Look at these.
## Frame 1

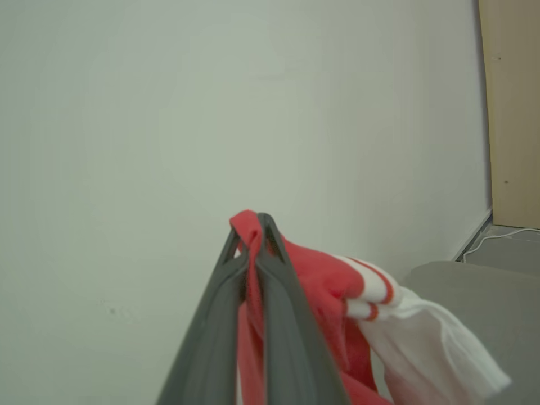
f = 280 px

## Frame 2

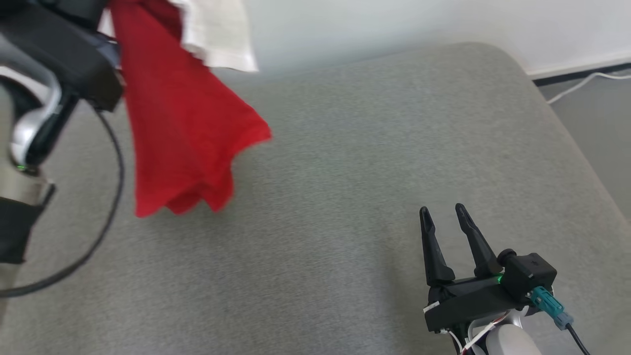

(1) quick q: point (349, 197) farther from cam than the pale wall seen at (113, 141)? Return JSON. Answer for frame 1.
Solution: {"result": true}
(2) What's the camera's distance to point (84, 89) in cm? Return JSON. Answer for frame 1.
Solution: {"result_cm": 31.6}
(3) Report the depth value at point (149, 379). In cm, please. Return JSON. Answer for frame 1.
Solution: {"result_cm": 38.7}
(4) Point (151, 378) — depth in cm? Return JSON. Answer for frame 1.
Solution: {"result_cm": 38.9}
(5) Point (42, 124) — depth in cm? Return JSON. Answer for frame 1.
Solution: {"result_cm": 29.2}
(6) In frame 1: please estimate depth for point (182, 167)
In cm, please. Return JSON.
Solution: {"result_cm": 40.4}
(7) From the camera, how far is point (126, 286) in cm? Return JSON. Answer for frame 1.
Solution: {"result_cm": 36.4}
